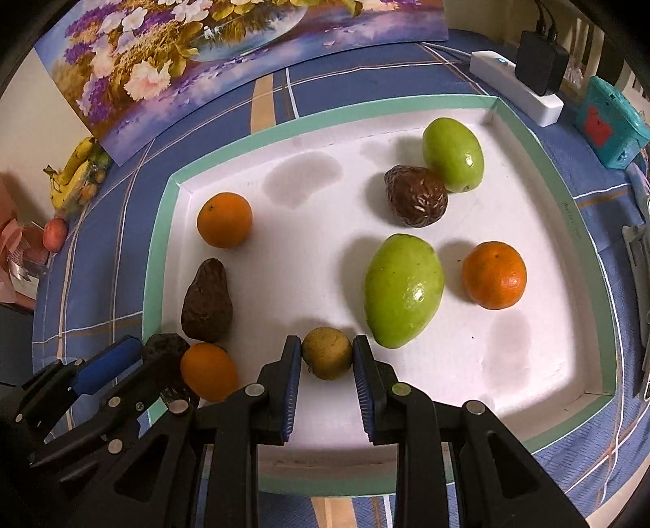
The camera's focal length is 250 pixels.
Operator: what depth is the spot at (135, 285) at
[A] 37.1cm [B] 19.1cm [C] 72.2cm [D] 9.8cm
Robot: [B]
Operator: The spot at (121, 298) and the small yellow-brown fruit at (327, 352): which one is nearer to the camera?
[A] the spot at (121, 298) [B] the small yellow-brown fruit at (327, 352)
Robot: [B]
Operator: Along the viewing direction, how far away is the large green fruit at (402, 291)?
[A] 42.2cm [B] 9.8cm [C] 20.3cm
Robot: [B]
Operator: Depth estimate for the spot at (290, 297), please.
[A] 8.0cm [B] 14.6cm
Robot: [B]
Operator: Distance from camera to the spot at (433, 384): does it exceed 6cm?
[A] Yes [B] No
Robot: [A]
